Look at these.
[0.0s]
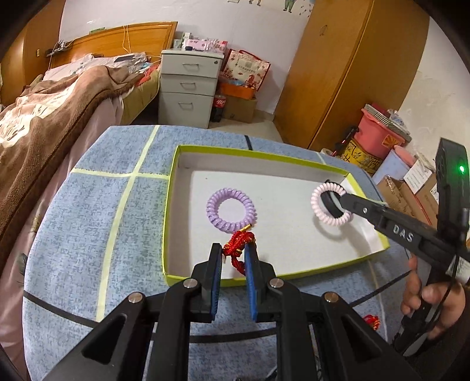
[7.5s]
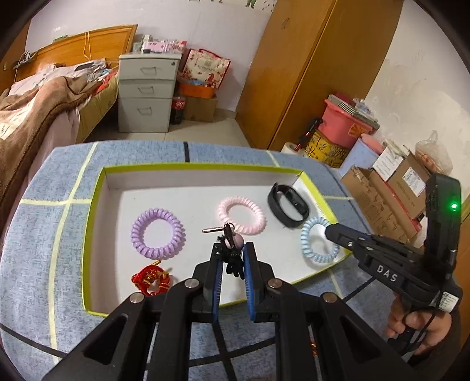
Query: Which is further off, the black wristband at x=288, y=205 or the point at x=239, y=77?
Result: point at x=239, y=77
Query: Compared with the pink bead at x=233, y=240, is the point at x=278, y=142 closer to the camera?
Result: no
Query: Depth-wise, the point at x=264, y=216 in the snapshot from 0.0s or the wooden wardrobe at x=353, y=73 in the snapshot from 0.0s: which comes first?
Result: point at x=264, y=216 in the snapshot from 0.0s
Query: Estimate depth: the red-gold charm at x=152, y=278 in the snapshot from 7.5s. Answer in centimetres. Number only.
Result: 12.2
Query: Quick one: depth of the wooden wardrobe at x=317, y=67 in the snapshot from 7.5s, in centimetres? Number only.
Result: 67.0
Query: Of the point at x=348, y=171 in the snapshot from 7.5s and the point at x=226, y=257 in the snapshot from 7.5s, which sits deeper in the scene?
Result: point at x=348, y=171 in the snapshot from 7.5s
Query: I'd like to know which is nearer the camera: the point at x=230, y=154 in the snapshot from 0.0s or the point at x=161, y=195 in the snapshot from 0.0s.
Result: point at x=161, y=195 in the snapshot from 0.0s
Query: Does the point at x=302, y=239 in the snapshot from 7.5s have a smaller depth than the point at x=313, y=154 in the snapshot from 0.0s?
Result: yes
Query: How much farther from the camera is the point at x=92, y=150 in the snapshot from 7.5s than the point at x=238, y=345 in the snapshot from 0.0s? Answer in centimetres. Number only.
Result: 9.9
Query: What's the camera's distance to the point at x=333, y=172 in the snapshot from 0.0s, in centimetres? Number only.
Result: 25.8
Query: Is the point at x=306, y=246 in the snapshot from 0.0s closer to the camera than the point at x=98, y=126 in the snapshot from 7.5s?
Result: yes
